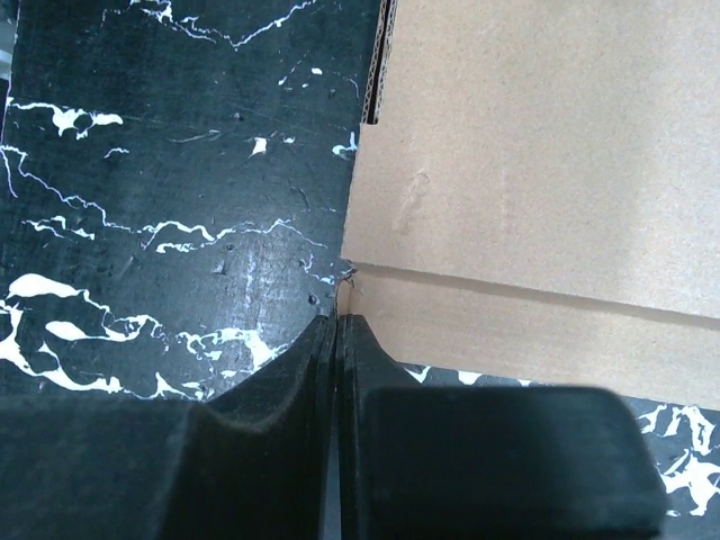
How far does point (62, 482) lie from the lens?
3.0 cm

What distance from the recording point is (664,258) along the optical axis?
12.6cm

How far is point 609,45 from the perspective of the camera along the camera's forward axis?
124 mm

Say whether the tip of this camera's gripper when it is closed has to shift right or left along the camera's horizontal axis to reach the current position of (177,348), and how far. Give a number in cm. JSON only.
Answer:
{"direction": "left", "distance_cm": 6.0}

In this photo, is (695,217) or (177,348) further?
(177,348)

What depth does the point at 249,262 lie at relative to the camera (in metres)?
0.162

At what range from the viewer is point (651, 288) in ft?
0.418

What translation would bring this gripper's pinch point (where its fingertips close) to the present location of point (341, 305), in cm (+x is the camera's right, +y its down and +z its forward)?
(0.2, -0.6, 0.1)

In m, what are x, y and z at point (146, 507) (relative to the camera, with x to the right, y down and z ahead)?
(-0.015, 0.017, 0.032)

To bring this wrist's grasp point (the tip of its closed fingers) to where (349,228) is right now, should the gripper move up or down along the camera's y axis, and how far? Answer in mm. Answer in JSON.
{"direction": "up", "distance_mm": 30}

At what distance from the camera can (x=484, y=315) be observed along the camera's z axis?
145mm

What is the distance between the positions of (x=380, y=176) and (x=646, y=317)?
94 mm

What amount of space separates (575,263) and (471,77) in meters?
0.061

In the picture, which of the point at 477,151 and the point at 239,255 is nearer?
the point at 477,151

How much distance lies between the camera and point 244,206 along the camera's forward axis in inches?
6.38

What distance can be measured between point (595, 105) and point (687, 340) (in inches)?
3.18

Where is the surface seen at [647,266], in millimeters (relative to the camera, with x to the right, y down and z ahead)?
(83, -2, 126)

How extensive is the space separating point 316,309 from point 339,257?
0.021 metres

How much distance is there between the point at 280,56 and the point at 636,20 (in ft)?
0.374

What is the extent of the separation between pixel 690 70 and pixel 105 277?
0.662 ft

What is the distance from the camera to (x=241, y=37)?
161 millimetres

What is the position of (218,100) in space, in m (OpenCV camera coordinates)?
(-0.052, -0.064, 0.162)

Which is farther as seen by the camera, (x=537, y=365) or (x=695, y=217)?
(x=537, y=365)

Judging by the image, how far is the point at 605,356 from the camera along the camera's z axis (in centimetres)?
14.4

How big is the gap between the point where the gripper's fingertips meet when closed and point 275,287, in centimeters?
2.9
